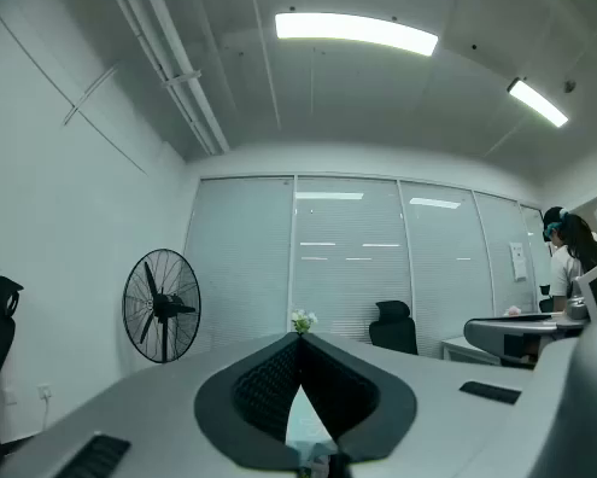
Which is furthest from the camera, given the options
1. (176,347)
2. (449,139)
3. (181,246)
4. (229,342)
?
(449,139)

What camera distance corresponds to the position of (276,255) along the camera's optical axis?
160.4 cm

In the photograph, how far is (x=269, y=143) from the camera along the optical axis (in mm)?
1995

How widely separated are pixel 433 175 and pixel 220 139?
2.497m

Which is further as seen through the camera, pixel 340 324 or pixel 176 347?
pixel 340 324

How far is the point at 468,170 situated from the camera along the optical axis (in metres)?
1.815

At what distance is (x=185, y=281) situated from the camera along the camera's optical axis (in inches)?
46.23

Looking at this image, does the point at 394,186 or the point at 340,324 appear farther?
the point at 394,186

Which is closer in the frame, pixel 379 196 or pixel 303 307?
pixel 303 307

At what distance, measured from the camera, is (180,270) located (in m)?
1.188

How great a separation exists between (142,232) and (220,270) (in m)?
0.802

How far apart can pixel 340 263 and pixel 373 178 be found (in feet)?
3.246

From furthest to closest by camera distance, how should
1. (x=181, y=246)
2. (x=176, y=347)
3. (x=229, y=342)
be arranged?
(x=181, y=246)
(x=229, y=342)
(x=176, y=347)

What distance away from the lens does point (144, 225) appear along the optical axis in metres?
1.380

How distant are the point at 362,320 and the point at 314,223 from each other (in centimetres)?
95.4

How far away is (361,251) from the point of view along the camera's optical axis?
5.154 ft

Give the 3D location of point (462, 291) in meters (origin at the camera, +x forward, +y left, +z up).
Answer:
(1.392, -1.636, -0.521)

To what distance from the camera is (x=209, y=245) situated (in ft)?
5.460

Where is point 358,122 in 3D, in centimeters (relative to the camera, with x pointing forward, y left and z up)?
(205.0, -76.4, 151.0)

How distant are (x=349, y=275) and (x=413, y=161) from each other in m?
1.600

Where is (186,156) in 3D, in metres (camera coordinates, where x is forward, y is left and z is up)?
(1.965, 1.394, 1.028)

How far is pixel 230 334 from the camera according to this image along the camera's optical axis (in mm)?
1408

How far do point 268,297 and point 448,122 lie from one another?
11.581 feet
